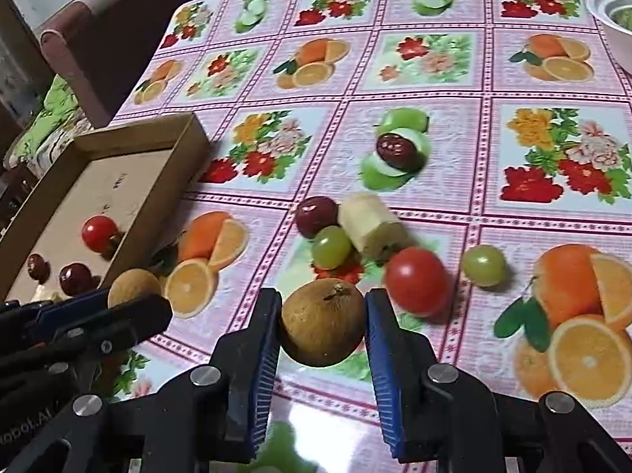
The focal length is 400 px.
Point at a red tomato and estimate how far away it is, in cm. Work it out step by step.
Pixel: (418, 282)
Edges: (392, 256), (444, 308)
Span in the image = √((444 - 392)² + (308 - 256)²) = 74 px
True span ≈ 3.6 cm
Depth = focal length · true span / span in the image = 400 · 3.6 / 74 = 19.5 cm
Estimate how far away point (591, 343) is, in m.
0.149
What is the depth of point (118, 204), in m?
0.347
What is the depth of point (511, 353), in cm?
16.3
